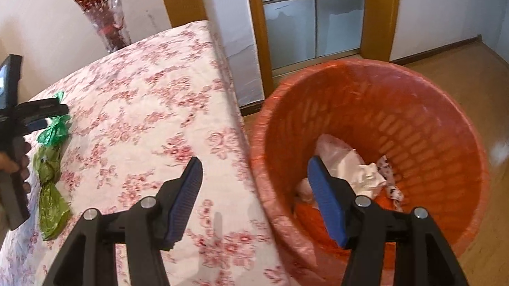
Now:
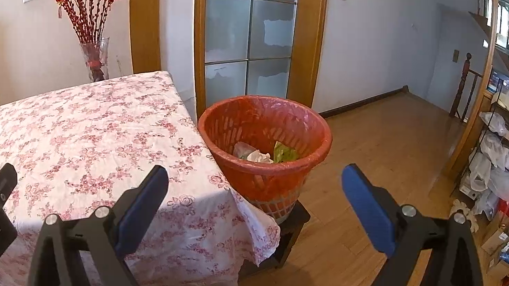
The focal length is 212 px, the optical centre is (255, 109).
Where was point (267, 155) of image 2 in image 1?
[374, 168]
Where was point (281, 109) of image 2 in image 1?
[398, 85]
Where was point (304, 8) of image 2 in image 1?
out of view
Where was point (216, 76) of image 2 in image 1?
[279, 16]
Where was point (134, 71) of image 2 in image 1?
[170, 25]
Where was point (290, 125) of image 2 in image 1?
[410, 112]
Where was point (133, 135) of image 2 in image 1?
[122, 180]
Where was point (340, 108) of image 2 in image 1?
[419, 54]
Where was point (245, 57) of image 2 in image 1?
out of view
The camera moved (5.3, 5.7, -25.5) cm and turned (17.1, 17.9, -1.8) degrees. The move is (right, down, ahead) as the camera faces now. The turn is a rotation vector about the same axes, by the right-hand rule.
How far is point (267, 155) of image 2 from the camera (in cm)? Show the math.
Match in image 1: (374, 168)
Lens distortion: too large to triangulate
Estimated depth ~ 51.4 cm
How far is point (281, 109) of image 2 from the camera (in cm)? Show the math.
Match in image 1: (398, 85)
Lens distortion: too large to triangulate
Estimated depth ~ 56.4 cm
